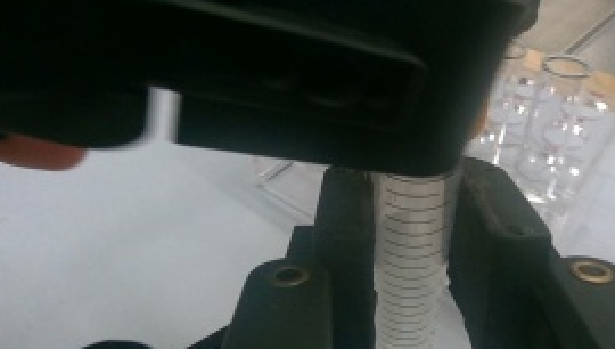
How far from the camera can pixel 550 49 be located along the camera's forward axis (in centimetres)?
184.2

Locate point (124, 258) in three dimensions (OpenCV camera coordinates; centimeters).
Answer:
(-8.3, 3.9, 23.9)

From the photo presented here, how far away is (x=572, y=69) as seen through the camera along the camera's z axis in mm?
141

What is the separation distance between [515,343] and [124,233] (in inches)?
8.42

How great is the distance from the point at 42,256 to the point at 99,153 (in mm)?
78

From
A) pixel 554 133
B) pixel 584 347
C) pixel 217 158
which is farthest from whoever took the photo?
pixel 217 158

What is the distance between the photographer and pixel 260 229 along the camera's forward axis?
0.816 ft

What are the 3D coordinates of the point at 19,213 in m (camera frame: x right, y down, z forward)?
(-0.143, 0.020, 0.268)

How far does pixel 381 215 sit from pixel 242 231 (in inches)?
6.71

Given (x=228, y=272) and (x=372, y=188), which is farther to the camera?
(x=228, y=272)

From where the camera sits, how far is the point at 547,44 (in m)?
1.86

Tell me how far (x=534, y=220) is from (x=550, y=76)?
86mm

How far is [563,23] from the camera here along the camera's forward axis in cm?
201.3

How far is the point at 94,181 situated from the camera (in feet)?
0.93

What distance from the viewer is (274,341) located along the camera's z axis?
0.06 metres

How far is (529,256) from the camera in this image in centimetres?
7.1

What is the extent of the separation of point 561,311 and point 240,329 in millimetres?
43

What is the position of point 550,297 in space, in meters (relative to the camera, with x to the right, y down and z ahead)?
(0.036, 0.018, 0.068)

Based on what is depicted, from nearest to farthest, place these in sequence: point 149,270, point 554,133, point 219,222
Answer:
point 554,133 → point 149,270 → point 219,222

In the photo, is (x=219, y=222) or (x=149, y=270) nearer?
(x=149, y=270)

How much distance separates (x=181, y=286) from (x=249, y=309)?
0.17 metres

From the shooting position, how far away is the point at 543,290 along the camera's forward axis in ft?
0.23

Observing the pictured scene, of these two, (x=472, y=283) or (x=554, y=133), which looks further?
(x=554, y=133)
